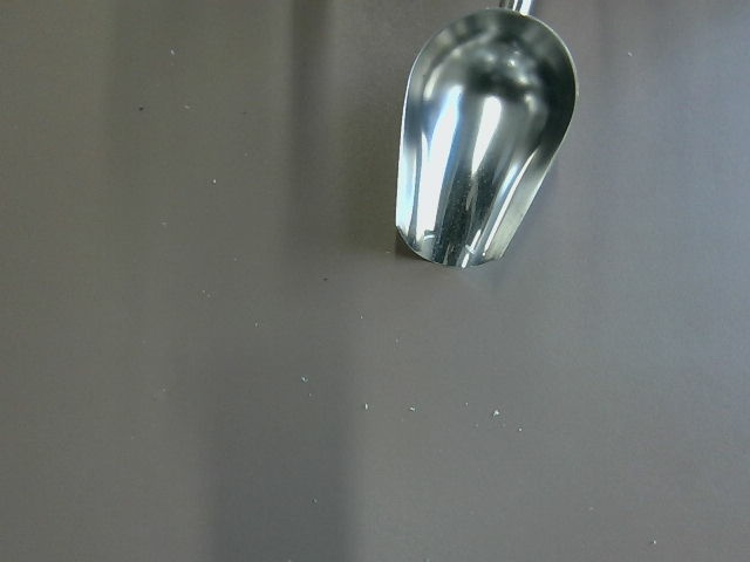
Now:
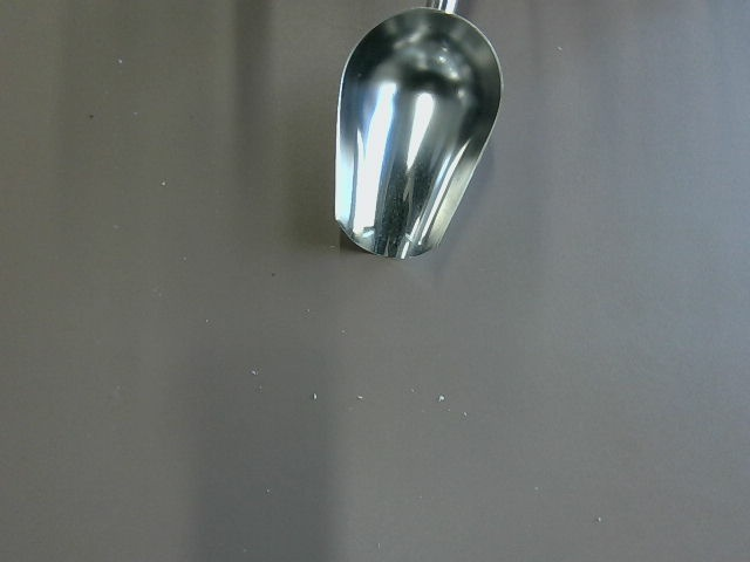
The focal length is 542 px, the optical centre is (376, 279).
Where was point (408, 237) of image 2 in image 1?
[469, 246]
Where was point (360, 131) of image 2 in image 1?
[424, 134]
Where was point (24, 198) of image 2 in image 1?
[70, 191]
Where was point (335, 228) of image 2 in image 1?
[392, 234]
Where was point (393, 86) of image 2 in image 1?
[459, 88]
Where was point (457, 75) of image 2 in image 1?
[527, 79]
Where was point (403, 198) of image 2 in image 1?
[465, 205]
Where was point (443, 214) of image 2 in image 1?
[507, 224]
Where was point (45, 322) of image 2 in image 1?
[89, 320]
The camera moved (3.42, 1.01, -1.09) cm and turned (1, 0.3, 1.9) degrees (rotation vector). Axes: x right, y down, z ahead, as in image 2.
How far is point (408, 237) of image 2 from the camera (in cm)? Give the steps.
Same point in image 1: (469, 246)
Lens distortion: small
With the camera's turn undone = (469, 246) rotated by (-1, -0.3, -1.9) degrees = (465, 252)
Disparity in x = 465 - 408 = 57 px
Pixels from centre = 465 - 376 = 89 px
Depth = (focal length × move right - pixels from centre × move ahead) / disparity = (542 × 3.42 - 89 × (-1.09)) / 57 = (1853.64 - (-97.01)) / 57 = 1950.65 / 57 = 34.2 cm
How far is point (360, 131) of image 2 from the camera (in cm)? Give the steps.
Same point in image 1: (424, 134)
Lens distortion: small
With the camera's turn undone = (424, 134) rotated by (-1, -0.3, -1.9) degrees = (416, 143)
Disparity in x = 416 - 360 = 56 px
Pixels from centre = 416 - 376 = 40 px
Depth = (focal length × move right - pixels from centre × move ahead) / disparity = (542 × 3.42 - 40 × (-1.09)) / 56 = (1853.64 - (-43.6)) / 56 = 1897.24 / 56 = 33.9 cm
